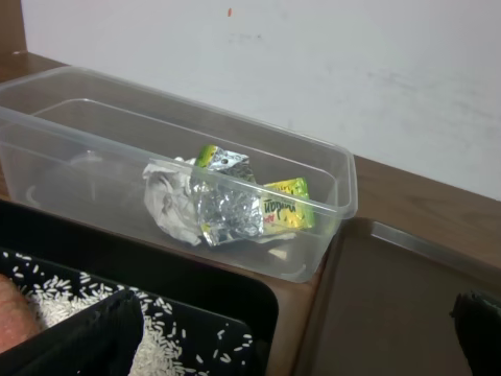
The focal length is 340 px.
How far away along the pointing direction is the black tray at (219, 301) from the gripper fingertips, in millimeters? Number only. 132
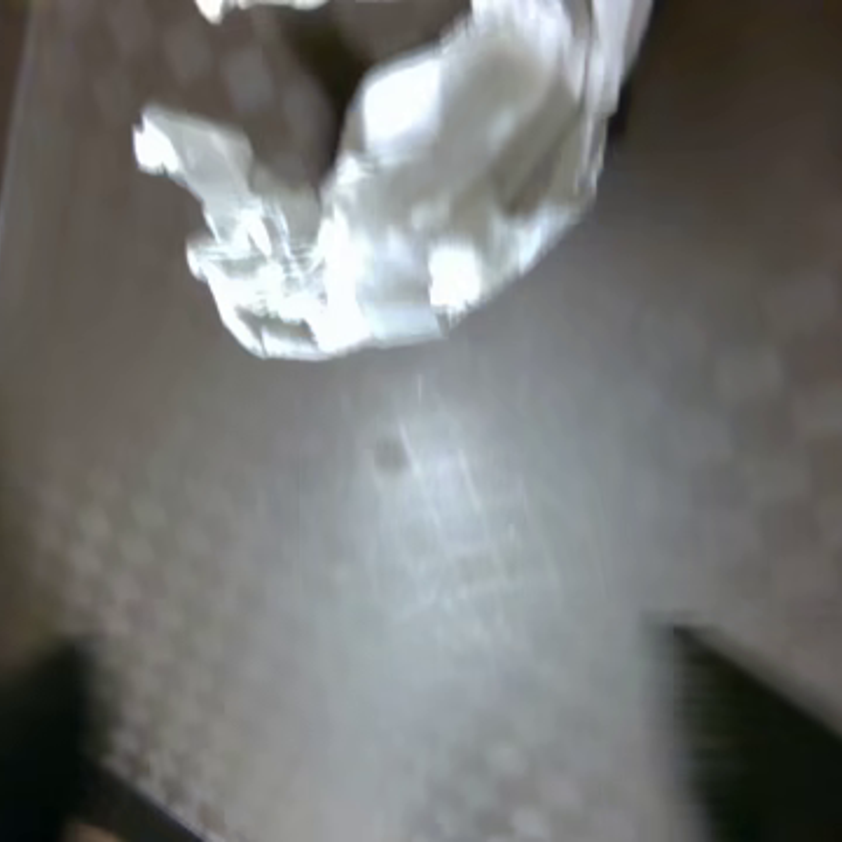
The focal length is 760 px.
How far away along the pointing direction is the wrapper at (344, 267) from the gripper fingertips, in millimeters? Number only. 56
